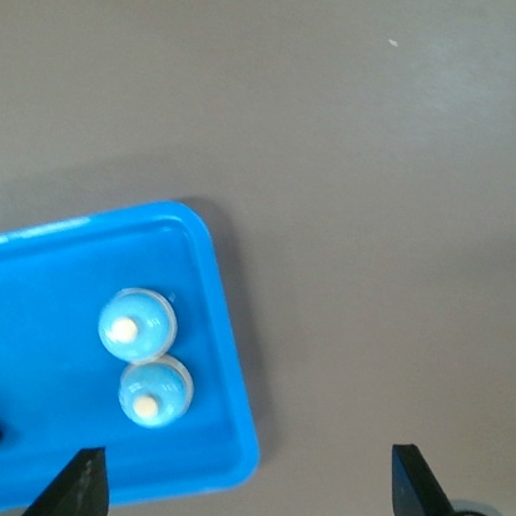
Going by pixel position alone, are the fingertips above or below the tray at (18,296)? In the camera image, the fingertips are below the tray at (18,296).
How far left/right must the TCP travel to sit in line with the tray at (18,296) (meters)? Best guess: 0.225 meters left.
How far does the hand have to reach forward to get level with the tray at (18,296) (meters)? About 0.277 meters.
